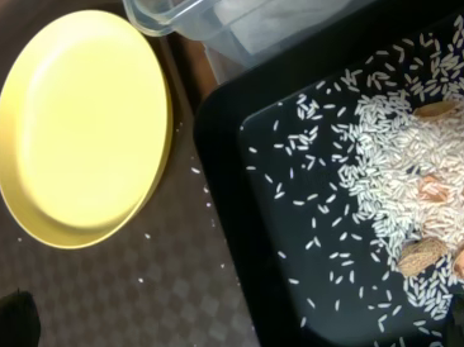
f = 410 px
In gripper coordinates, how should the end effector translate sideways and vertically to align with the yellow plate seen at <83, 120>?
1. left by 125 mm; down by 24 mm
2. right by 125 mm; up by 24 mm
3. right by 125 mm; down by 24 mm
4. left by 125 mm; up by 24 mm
1

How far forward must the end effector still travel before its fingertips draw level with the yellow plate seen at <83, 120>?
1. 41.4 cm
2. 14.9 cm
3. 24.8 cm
3

